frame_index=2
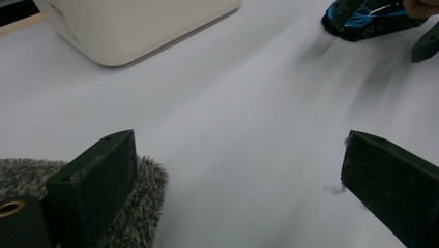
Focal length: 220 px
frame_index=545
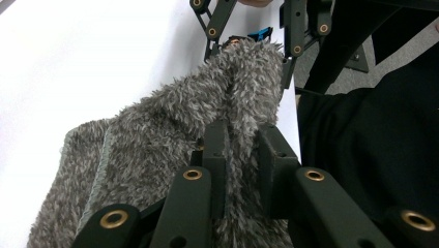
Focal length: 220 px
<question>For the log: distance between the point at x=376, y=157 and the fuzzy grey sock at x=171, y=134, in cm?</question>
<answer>~24.2 centimeters</answer>
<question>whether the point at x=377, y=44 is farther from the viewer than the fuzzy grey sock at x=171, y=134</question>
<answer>yes</answer>
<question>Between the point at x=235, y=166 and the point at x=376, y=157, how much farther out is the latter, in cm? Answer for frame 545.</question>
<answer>~15.7 centimeters</answer>
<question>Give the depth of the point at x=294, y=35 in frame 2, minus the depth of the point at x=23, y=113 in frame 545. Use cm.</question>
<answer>12.7 centimeters</answer>
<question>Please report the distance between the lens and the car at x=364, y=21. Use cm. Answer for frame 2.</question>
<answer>~27.5 centimeters</answer>
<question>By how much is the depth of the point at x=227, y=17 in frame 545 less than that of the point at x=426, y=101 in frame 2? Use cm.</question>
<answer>5.4 centimeters</answer>
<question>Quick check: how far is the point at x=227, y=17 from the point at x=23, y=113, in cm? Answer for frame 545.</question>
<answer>~17.1 centimeters</answer>
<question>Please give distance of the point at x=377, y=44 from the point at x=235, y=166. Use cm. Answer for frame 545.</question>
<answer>~126.0 centimeters</answer>
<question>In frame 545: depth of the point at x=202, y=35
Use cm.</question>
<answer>~24.4 centimeters</answer>
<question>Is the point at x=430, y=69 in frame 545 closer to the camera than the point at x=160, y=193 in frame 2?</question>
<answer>no</answer>
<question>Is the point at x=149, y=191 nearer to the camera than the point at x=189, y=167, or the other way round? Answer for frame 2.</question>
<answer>the point at x=149, y=191</answer>
